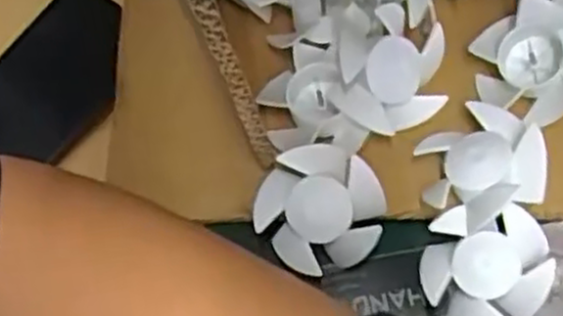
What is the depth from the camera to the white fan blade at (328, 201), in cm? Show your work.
Edges: (253, 209), (386, 209)
Actual size across the line of sight ≈ 4.8 cm
Apparent size = 386 - 253 = 133 px
Focal length ≈ 770 px
Distance from the camera = focal length · actual size / apparent size = 770 · 4.8 / 133 = 27.8 cm
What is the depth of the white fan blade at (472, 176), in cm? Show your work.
Edges: (413, 153), (547, 153)
Actual size across the line of sight ≈ 4.8 cm
Apparent size = 547 - 413 = 134 px
Distance from the camera = focal length · actual size / apparent size = 770 · 4.8 / 134 = 27.6 cm
